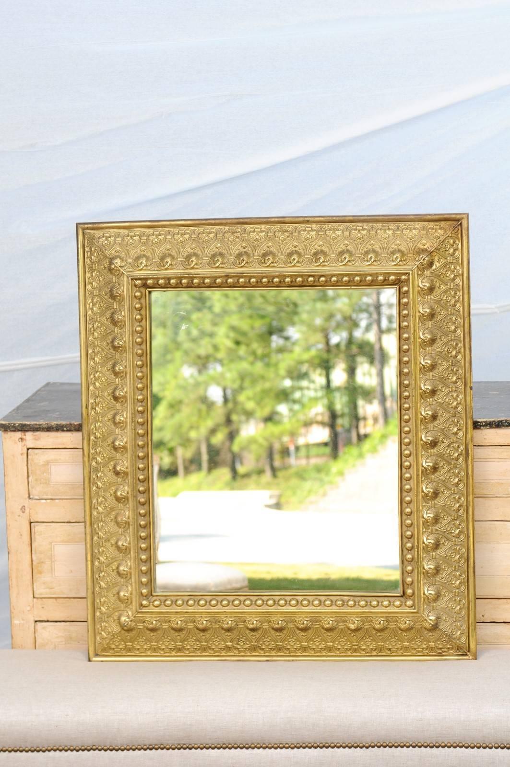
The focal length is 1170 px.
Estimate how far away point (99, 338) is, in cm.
223.6
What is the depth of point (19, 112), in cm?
278.8
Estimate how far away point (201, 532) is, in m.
2.241
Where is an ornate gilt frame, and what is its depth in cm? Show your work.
Location: (421, 435)
Edges: (265, 220), (296, 656)
Span in the image = √((296 - 265)² + (656 - 220)²) = 437 px
Actual span ≈ 82.8 cm
Depth = focal length × actual span / span in the image = 1170 × 82.8 / 437 = 221.7 cm
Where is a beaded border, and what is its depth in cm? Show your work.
Location: (144, 445)
Edges: (256, 274), (282, 608)
Span in the image = √((282 - 256)² + (608 - 274)²) = 335 px
Actual span ≈ 63.5 cm
Depth = focal length × actual span / span in the image = 1170 × 63.5 / 335 = 221.8 cm
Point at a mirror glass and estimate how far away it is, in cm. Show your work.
Location: (275, 440)
Edges: (270, 291), (279, 590)
Span in the image = √((279 - 270)² + (590 - 291)²) = 299 px
Actual span ≈ 56.9 cm
Depth = focal length × actual span / span in the image = 1170 × 56.9 / 299 = 222.7 cm
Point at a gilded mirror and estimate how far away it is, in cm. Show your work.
Location: (278, 436)
Edges: (266, 222), (287, 657)
Span in the image = √((287 - 266)² + (657 - 222)²) = 436 px
Actual span ≈ 82.8 cm
Depth = focal length × actual span / span in the image = 1170 × 82.8 / 436 = 222.2 cm
